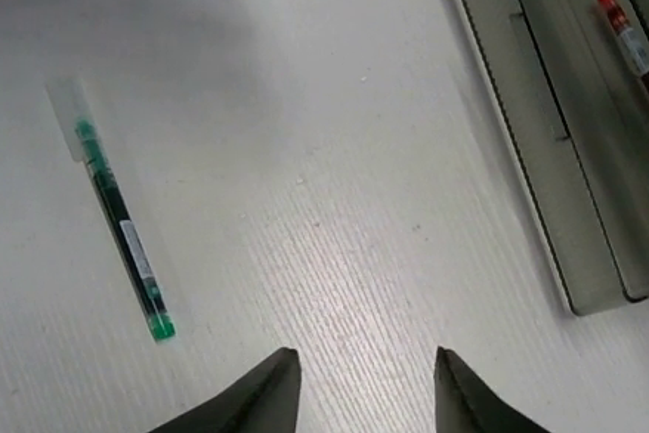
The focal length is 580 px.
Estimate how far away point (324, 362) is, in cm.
28.8
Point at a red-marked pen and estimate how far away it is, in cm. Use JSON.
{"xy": [642, 70], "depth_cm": 35.0}
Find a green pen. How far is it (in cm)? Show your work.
Position in the image: (121, 240)
Edge pixels: (60, 80), (161, 340)
Span in the image = √((161 - 60)² + (340 - 80)²) = 279 px
True span ≈ 14.1 cm
Depth = focal length × true span / span in the image = 580 × 14.1 / 279 = 29.3 cm
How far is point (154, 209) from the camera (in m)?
0.28
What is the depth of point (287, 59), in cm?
31.6
